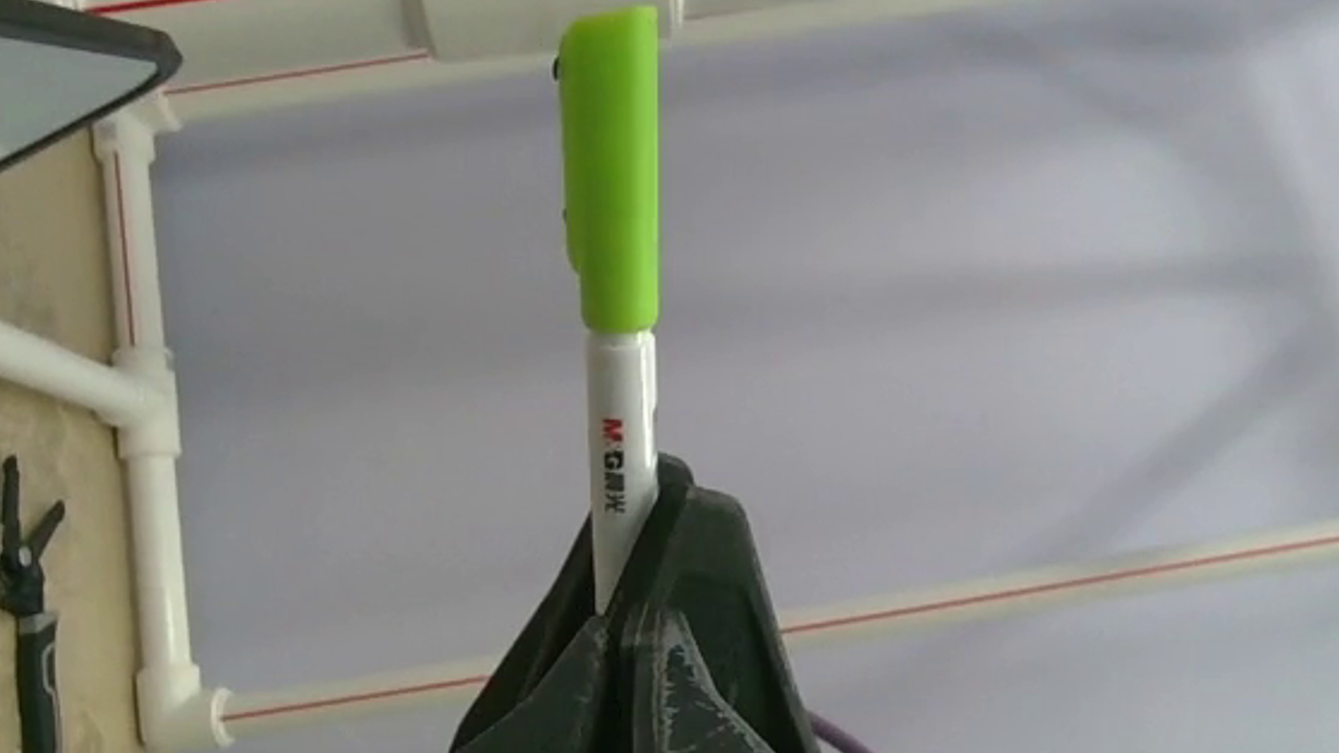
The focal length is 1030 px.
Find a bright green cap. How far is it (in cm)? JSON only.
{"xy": [610, 51], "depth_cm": 12.3}
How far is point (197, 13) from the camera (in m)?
0.25
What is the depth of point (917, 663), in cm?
69.8
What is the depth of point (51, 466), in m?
0.54
